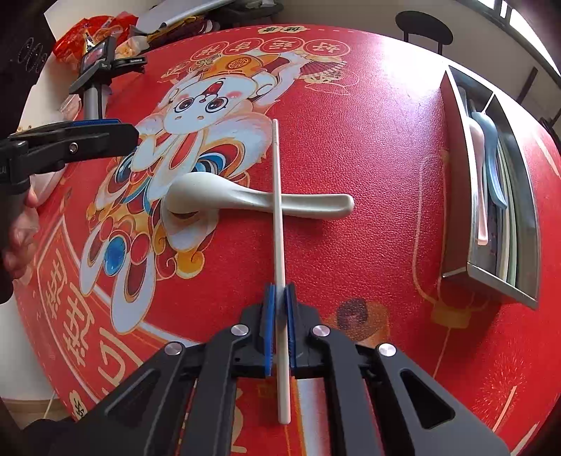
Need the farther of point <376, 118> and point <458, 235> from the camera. Point <376, 118> is deeper.
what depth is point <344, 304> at The depth is 125mm.
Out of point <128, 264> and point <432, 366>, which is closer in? The closer one is point <432, 366>.
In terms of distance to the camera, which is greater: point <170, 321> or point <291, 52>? Point <291, 52> is deeper.
